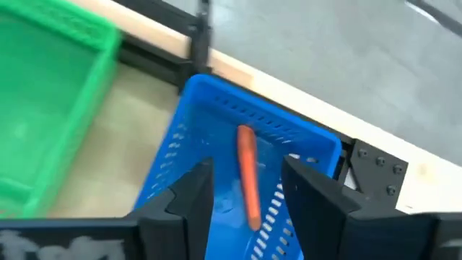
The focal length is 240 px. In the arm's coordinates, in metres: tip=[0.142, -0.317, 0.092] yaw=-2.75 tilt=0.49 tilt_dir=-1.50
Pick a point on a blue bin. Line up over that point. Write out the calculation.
Blue bin: pixel (216, 123)
Going straight down, the gripper lands at: (224, 160)
Error right in the image: about -0.007 m
Error up in the image: about 0.031 m
Image right, in the arm's axes = (cos(yaw), sin(yaw)) = (cos(-2.75), sin(-2.75)) = (-0.924, -0.382)
Image up, in the arm's axes = (-sin(yaw), cos(yaw)) = (0.382, -0.924)
Move = error right * image right + error up * image up = -0.007 * (-0.924, -0.382) + 0.031 * (0.382, -0.924) = (0.018, -0.026) m
Target = tip + move = (0.142, -0.317) + (0.018, -0.026) = (0.160, -0.343) m
Length of the move = sqrt(0.018^2 + (-0.026)^2) = 0.032 m
Lined up already (within 0.02 m)? 0.032 >= 0.02, so no
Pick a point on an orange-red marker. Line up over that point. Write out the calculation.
Orange-red marker: pixel (247, 173)
Going straight down, the gripper lands at: (224, 160)
Error right in the image: about 0.018 m
Error up in the image: about -0.011 m
Image right, in the arm's axes = (cos(yaw), sin(yaw)) = (cos(-2.75), sin(-2.75)) = (-0.924, -0.382)
Image up, in the arm's axes = (-sin(yaw), cos(yaw)) = (0.382, -0.924)
Move = error right * image right + error up * image up = 0.018 * (-0.924, -0.382) + (-0.011) * (0.382, -0.924) = (-0.021, 0.003) m
Target = tip + move = (0.142, -0.317) + (-0.021, 0.003) = (0.121, -0.314) m
Length of the move = sqrt((-0.021)^2 + 0.003^2) = 0.021 m
Lined up already (within 0.02 m)? 0.021 >= 0.02, so no
